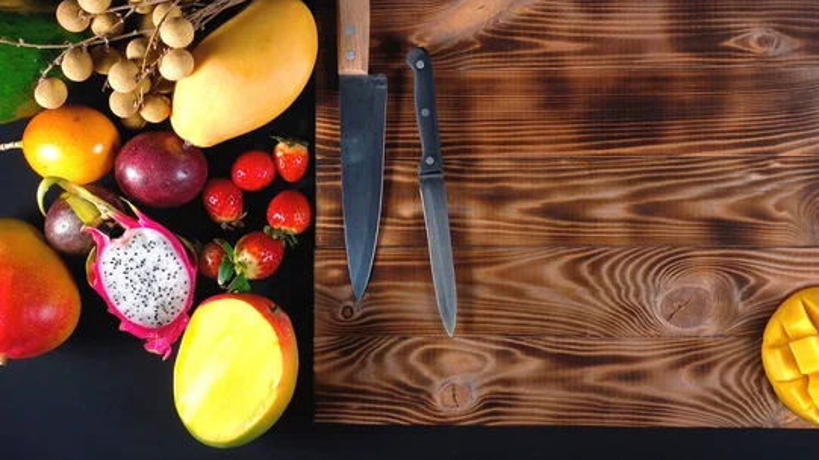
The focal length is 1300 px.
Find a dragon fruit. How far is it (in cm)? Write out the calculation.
Position in the image: (137, 268)
Edge pixels: (52, 177), (180, 333)
Apparent size = √((180 − 52)² + (333 − 177)²) = 202 px
Actual size ≈ 15.8 cm
Depth = focal length × actual size ÷ apparent size = 1300 × 15.8 ÷ 202 = 101.7 cm
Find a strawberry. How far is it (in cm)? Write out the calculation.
Position in the image: (249, 261)
Edge pixels: (218, 283), (280, 241)
Apparent size = √((280 − 218)² + (283 − 241)²) = 75 px
Actual size ≈ 5.9 cm
Depth = focal length × actual size ÷ apparent size = 1300 × 5.9 ÷ 75 = 102.3 cm
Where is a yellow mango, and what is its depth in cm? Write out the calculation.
Position in the image: (247, 71)
Edge pixels: (183, 138), (308, 8)
Apparent size = √((308 − 183)² + (138 − 8)²) = 180 px
Actual size ≈ 13.4 cm
Depth = focal length × actual size ÷ apparent size = 1300 × 13.4 ÷ 180 = 96.8 cm
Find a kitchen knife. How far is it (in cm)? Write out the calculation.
Position in the image: (435, 189)
Edge pixels: (420, 50), (450, 335)
Apparent size = √((450 − 420)² + (335 − 50)²) = 287 px
Actual size ≈ 22.5 cm
Depth = focal length × actual size ÷ apparent size = 1300 × 22.5 ÷ 287 = 101.9 cm
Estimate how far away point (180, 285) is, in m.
1.018
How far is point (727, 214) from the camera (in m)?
1.037
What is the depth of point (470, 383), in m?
1.040
